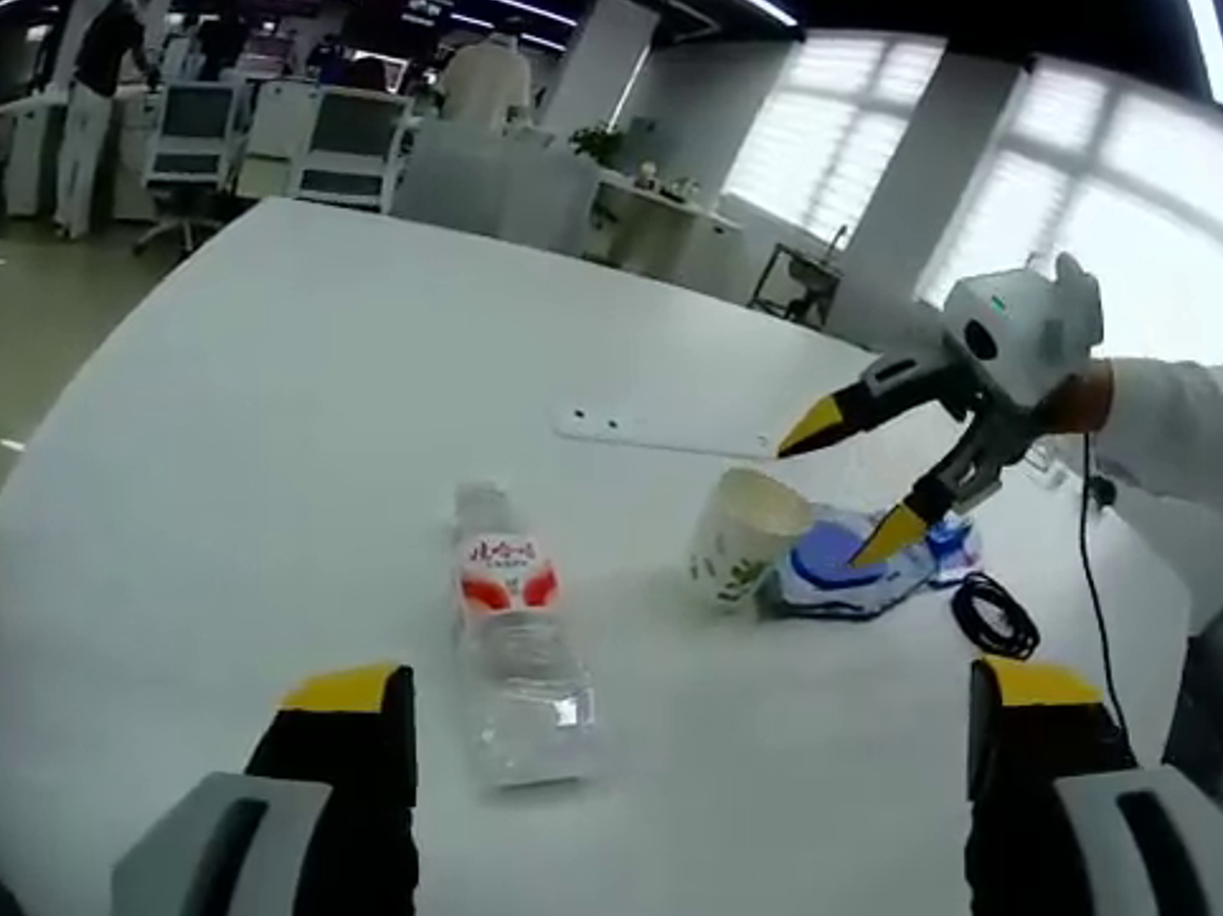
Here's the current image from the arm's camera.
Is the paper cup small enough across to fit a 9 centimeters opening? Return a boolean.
true
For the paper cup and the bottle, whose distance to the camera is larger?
the paper cup
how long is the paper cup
approximately 8.9 centimeters
